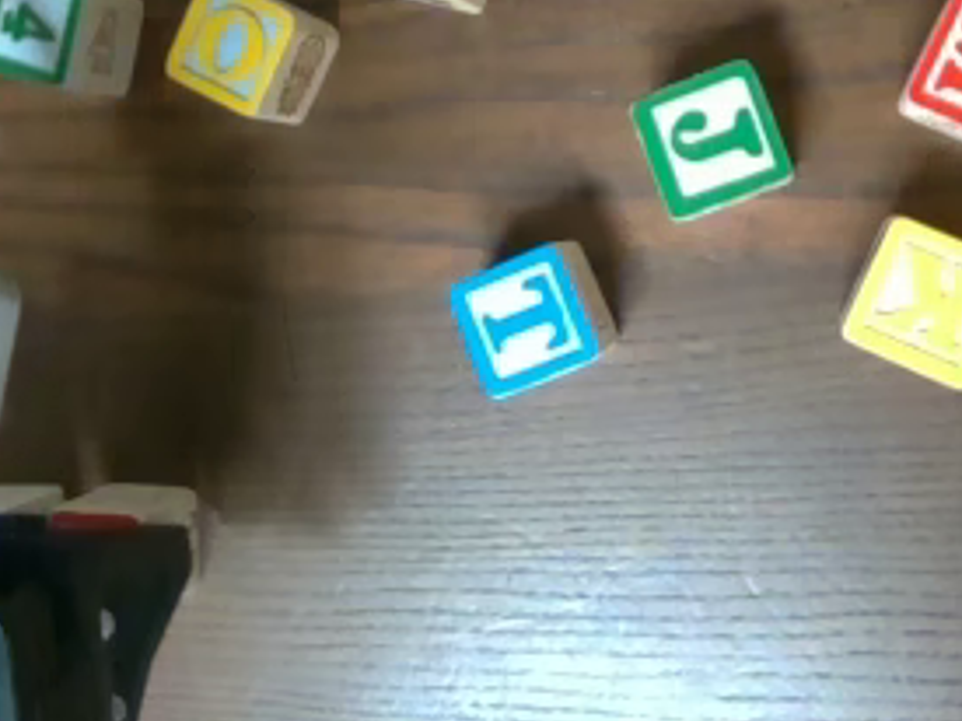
If you cut out the yellow-faced block at (939, 285) and the green-framed cube at (711, 141) and pasted them in a row reversing their left-to-right order, which would be leftmost, the green-framed cube at (711, 141) or the yellow-faced block at (939, 285)?
Answer: the yellow-faced block
To correct an aim that landed on the yellow-faced block at (939, 285) when the green-framed cube at (711, 141) was the target, which way in the image should it move, right or left?
Answer: left
